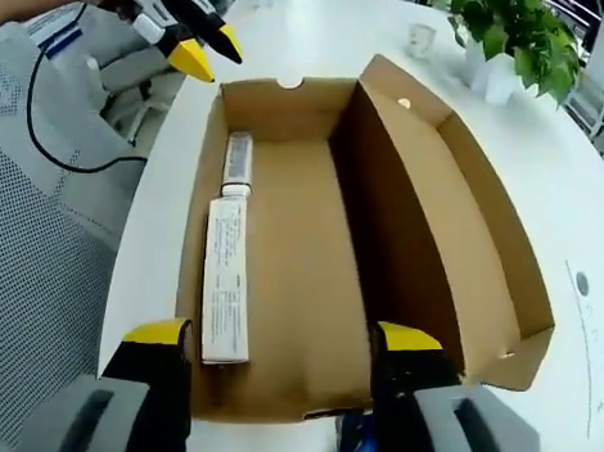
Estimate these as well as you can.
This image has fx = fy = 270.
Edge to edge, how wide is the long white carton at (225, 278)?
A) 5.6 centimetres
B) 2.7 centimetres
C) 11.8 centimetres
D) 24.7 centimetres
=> B) 2.7 centimetres
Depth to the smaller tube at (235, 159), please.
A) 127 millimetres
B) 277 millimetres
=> B) 277 millimetres
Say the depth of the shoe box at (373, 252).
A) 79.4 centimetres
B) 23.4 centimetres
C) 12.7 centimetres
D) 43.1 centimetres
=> B) 23.4 centimetres
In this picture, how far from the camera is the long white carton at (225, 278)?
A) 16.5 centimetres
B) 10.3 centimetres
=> A) 16.5 centimetres
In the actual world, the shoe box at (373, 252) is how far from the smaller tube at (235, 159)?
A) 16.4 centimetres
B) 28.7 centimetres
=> A) 16.4 centimetres
